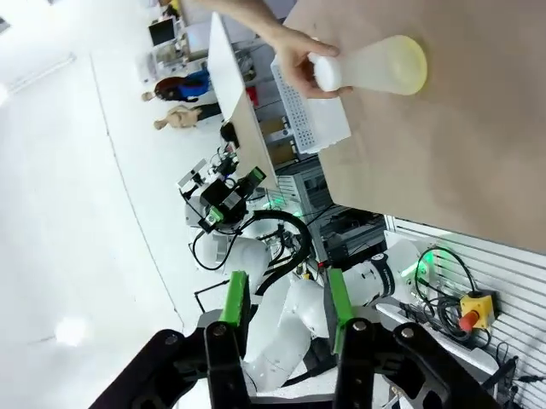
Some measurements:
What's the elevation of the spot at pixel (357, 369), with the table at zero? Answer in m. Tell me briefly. It's 0.355 metres up.
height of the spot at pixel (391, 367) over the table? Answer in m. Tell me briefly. It's 0.340 metres up.
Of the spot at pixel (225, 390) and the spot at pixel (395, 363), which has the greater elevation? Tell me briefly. The spot at pixel (225, 390) is higher.
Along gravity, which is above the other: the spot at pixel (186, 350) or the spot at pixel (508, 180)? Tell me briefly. The spot at pixel (186, 350) is higher.
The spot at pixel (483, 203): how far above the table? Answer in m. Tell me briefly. It's 0.000 metres up.
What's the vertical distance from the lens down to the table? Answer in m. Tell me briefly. It's 0.377 metres up.
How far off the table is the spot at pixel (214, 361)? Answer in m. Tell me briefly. Its height is 0.394 metres.
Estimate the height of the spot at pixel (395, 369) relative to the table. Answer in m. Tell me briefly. Its height is 0.340 metres.
